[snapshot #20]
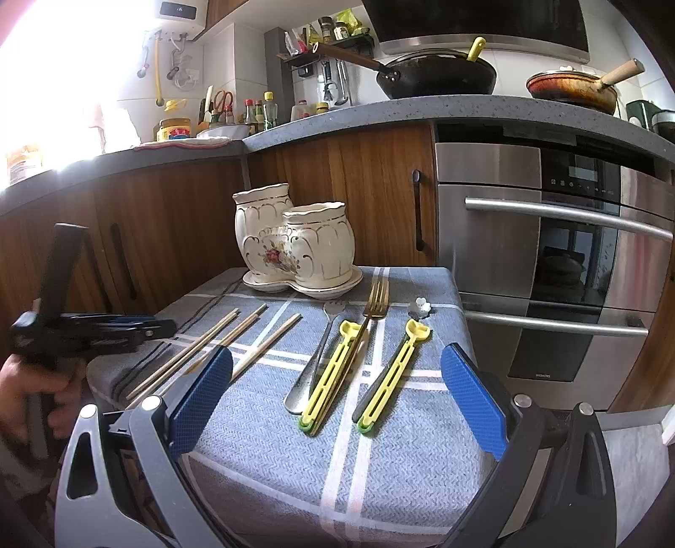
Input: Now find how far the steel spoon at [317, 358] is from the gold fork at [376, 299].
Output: 4.8 in
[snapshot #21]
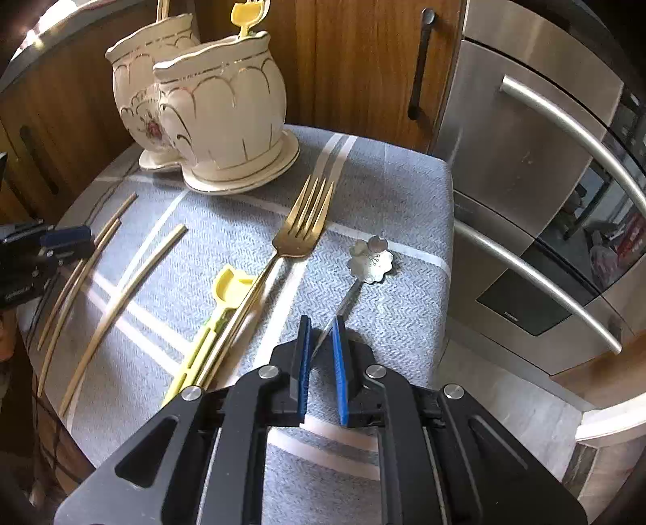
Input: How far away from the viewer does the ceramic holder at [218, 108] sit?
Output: 4.4 in
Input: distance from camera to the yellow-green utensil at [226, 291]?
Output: 5.4 in
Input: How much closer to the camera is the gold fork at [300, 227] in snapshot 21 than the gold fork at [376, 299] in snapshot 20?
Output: 6.0 in
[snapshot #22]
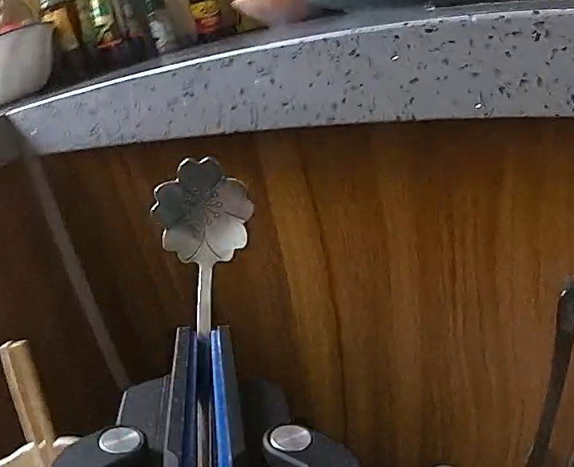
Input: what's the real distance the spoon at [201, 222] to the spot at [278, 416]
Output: 2.4 in
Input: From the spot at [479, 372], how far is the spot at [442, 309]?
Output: 2.0 in
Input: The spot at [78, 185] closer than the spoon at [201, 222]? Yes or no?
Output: no
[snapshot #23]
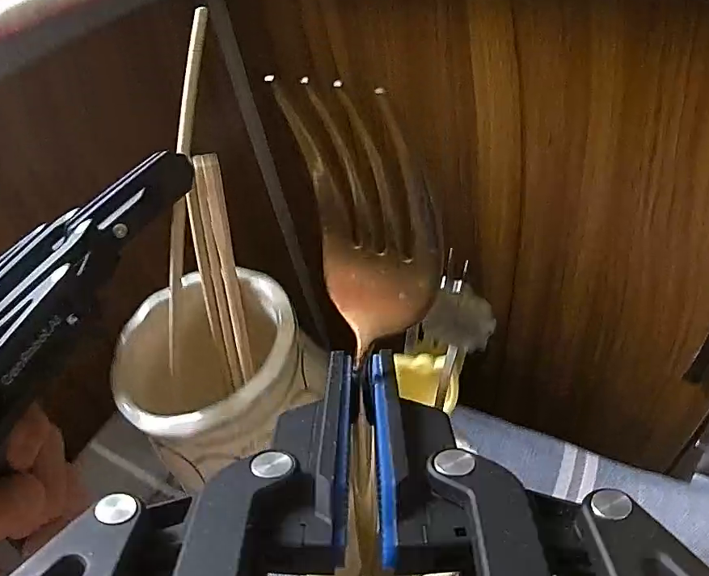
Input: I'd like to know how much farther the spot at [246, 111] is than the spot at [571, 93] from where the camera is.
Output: 8.9 in
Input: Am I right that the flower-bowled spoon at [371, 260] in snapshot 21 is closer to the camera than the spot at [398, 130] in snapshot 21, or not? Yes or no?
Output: yes
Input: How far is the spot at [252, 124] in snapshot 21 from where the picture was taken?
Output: 5.1 in
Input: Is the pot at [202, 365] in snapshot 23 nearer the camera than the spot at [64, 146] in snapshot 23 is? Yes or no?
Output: yes
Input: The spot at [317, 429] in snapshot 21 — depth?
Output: 3.9 in
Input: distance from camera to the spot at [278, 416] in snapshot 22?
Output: 3.5 in
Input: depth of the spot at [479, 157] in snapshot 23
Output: 12.2 in
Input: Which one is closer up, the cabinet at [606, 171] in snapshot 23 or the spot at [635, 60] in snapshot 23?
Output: the spot at [635, 60] in snapshot 23
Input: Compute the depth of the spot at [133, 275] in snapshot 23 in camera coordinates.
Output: 17.3 in
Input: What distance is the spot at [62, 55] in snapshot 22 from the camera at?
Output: 24.5 in
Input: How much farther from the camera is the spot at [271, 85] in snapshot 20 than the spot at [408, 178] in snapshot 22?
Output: 28.1 in
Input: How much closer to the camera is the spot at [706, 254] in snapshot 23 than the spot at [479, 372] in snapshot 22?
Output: 2.2 in
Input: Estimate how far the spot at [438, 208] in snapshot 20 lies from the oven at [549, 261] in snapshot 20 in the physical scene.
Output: 9.5 in
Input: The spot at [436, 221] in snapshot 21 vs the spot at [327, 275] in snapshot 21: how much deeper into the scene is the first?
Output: 0.9 in
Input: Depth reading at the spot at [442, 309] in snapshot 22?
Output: 11.0 in
